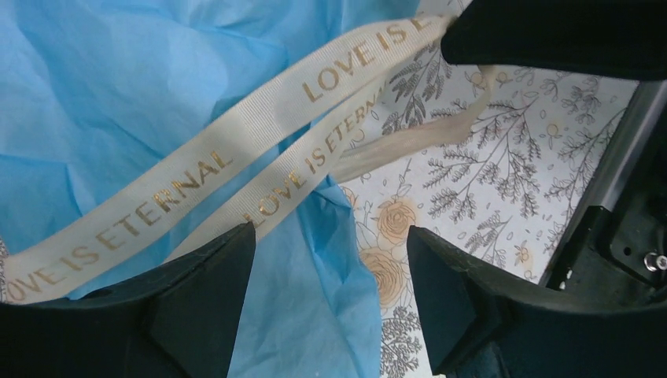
range to the blue paper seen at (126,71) from gripper tips - 108 millimetres
